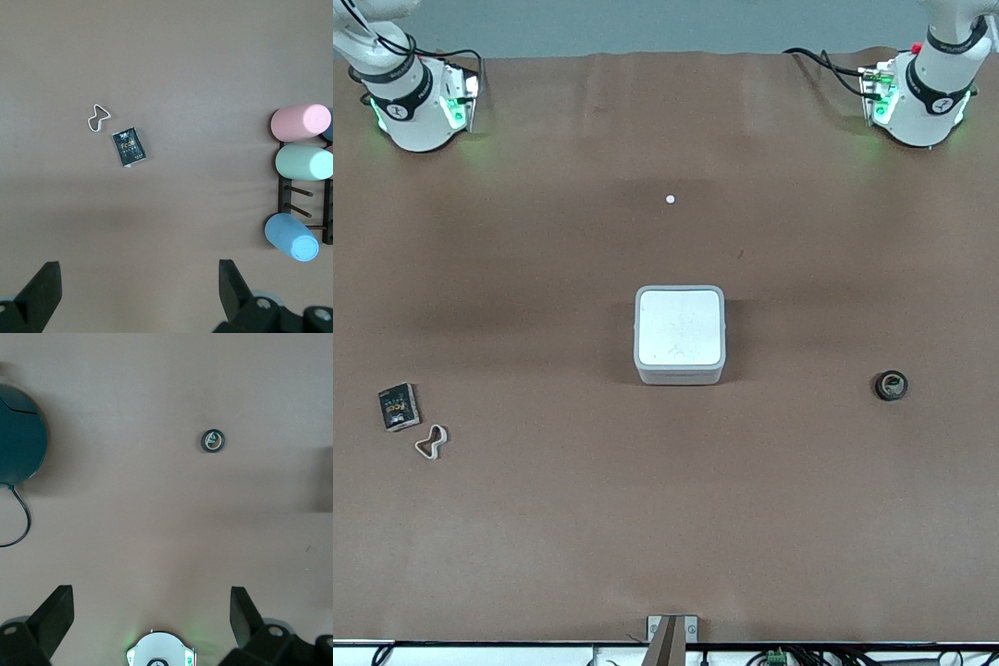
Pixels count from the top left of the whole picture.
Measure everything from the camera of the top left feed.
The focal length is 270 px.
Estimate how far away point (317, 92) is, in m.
0.59
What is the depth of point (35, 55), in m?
0.59
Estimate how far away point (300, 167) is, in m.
0.52
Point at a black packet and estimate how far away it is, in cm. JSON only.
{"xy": [128, 148], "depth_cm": 57.8}
